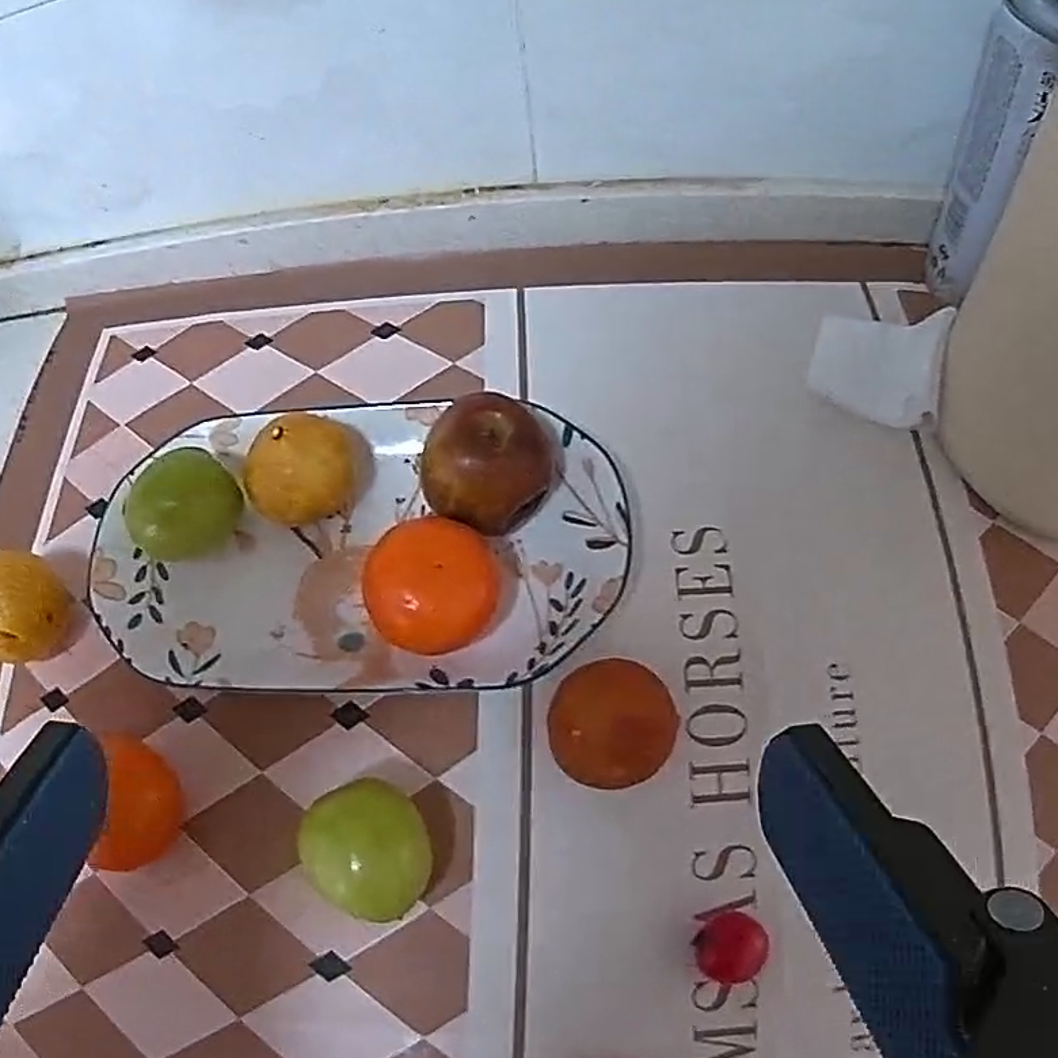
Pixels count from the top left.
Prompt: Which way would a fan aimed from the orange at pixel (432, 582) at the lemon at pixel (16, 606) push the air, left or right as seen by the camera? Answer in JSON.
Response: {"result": "left"}

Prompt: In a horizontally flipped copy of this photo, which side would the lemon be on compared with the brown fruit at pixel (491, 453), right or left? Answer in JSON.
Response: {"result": "right"}

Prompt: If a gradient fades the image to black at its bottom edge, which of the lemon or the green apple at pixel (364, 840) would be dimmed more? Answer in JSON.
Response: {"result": "the green apple"}

